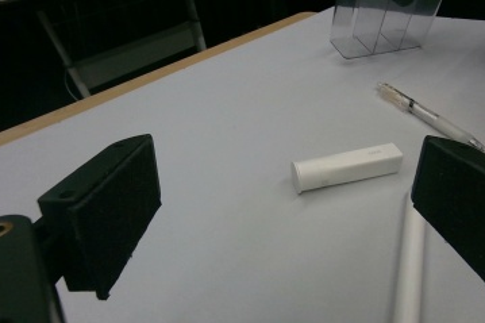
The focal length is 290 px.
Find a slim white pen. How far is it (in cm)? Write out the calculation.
Position in the image: (411, 264)
Endpoints: (400, 257), (423, 260)
Size in pixels = √((423 - 400)² + (260 - 257)²) = 23 px
Real size ≈ 1.3 cm
Depth = focal length · real size / size in pixels = 290 · 1.3 / 23 = 16.4 cm
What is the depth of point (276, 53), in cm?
50.0
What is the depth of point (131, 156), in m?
0.076
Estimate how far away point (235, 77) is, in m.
0.443
